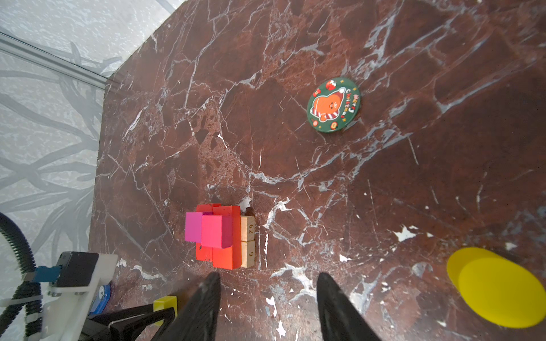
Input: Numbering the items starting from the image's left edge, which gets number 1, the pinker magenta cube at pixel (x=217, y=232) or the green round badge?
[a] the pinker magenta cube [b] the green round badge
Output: a
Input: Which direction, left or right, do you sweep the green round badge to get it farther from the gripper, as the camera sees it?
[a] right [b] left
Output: a
